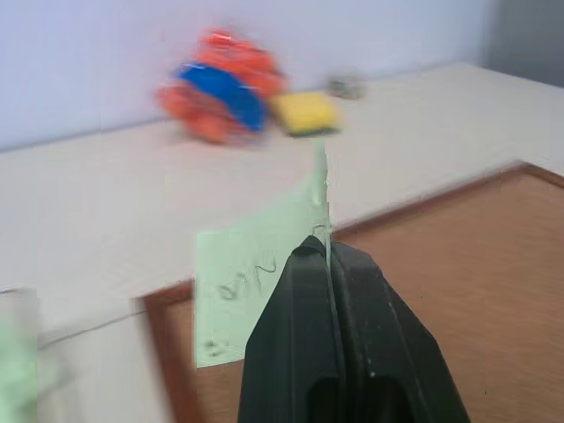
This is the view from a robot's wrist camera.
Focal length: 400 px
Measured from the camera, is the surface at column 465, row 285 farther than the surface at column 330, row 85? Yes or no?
no
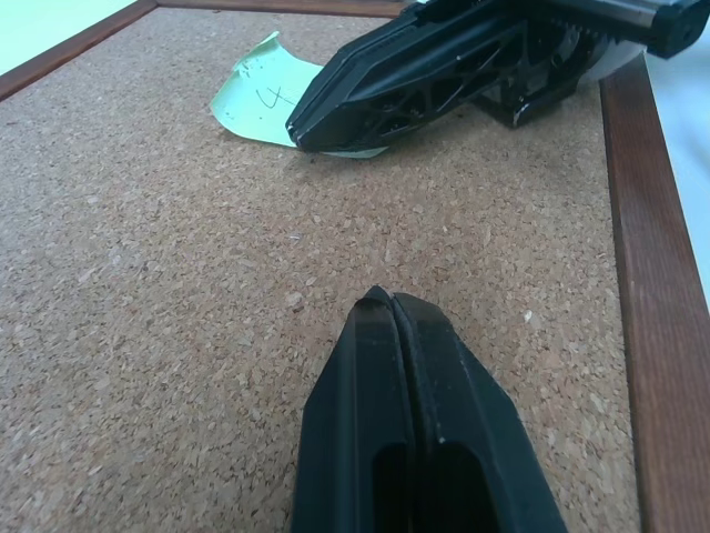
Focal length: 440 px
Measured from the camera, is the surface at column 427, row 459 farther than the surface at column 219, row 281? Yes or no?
no
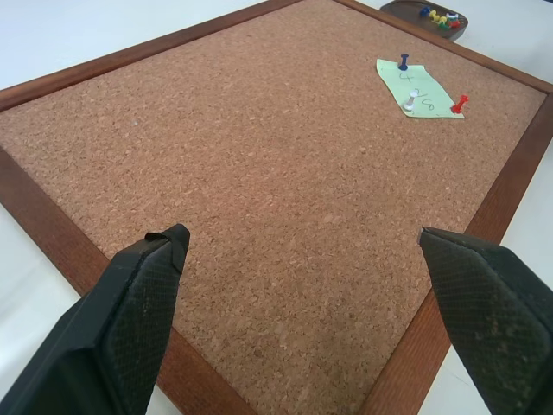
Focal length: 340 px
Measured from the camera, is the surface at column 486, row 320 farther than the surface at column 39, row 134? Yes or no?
no
